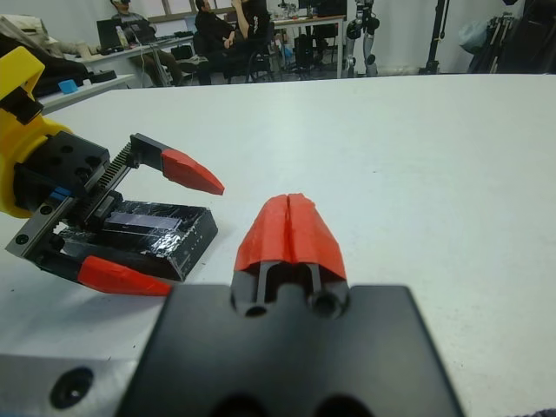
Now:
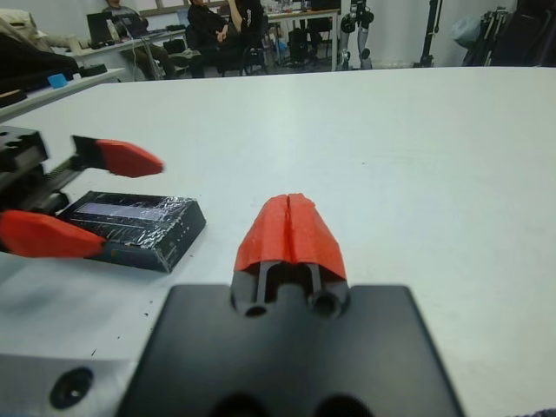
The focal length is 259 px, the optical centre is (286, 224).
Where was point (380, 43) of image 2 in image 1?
[385, 48]
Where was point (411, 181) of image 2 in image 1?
[418, 190]
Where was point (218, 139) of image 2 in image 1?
[227, 147]
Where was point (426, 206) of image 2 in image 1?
[433, 215]
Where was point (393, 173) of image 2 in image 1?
[400, 182]
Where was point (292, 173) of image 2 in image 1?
[300, 181]
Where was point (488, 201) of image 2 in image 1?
[495, 210]
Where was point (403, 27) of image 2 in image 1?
[408, 31]
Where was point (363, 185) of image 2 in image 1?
[371, 194]
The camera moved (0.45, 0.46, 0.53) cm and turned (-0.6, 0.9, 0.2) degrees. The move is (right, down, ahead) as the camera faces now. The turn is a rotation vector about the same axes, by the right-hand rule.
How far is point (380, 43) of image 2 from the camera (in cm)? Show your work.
In image 1: (385, 48)
Lens distortion: small
With the camera's turn undone = (385, 48) rotated by (0.6, -0.9, -0.2) degrees = (380, 45)
Parallax in y = 45 - 43 = 2 px, too small to triangulate
Depth ~ 288.3 cm
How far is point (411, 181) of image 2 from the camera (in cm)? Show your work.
In image 1: (418, 190)
Lens distortion: small
With the camera's turn undone = (418, 190) rotated by (0.6, -0.9, -0.2) degrees = (413, 187)
Parallax in y = 187 - 181 = 6 px, too small to triangulate
Depth ~ 22.9 cm
